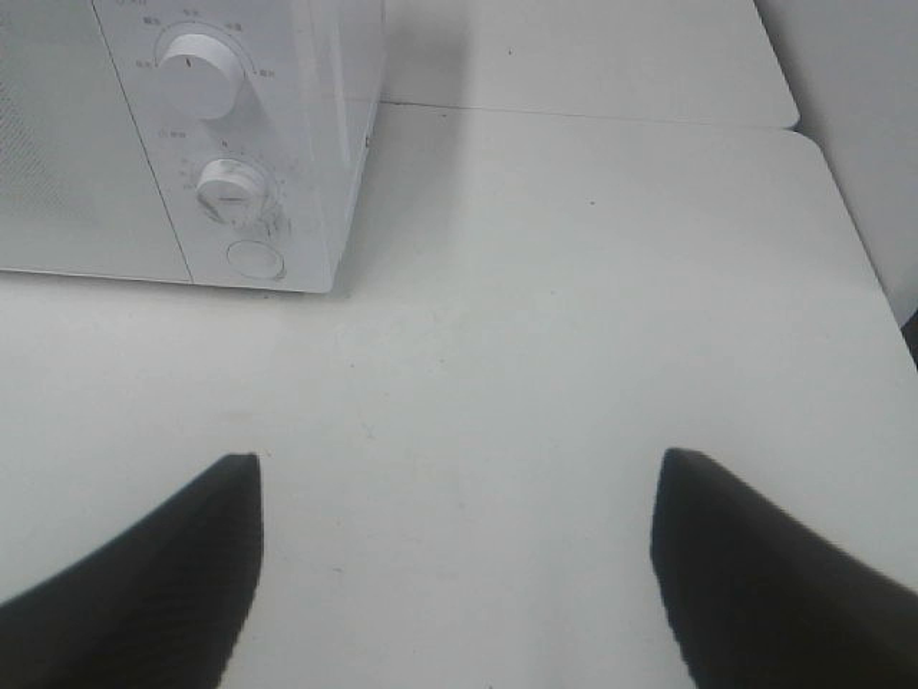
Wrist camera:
Aiming the tool tip at the round white dial at (x=202, y=71) without moving forward requires 11.4 cm left and 5.9 cm up.
The approach-axis offset between the TCP and the round white dial at (x=202, y=71) is 25.6 cm.
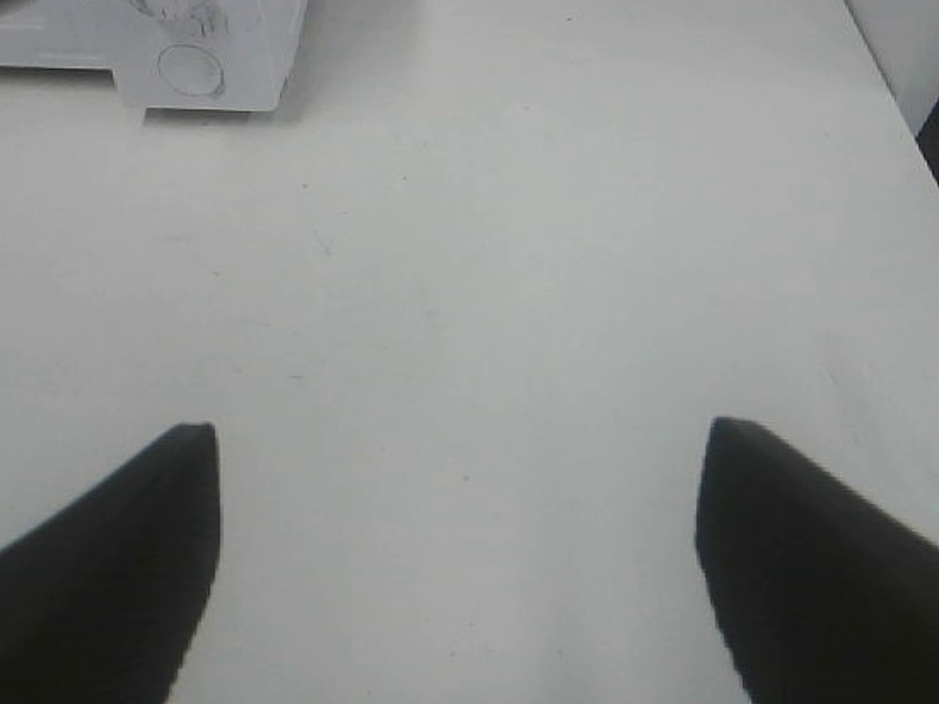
The approach-axis offset between the TCP and the button at (x=190, y=70) is 40.2 cm.
